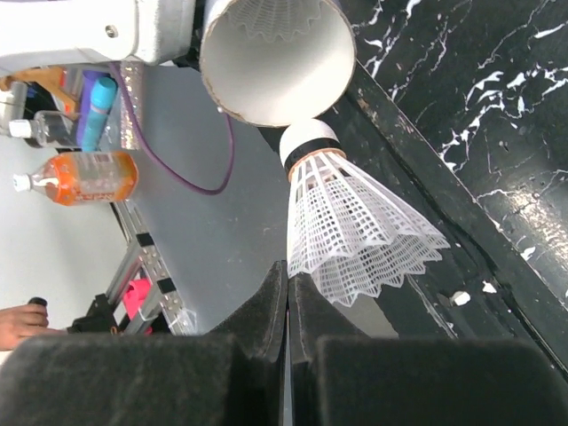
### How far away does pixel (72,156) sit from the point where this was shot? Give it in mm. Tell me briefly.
Roughly 707 mm.

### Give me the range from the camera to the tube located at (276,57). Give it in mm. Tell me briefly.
Looks like 173 mm.

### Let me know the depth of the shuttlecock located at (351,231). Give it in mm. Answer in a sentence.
Its depth is about 141 mm.

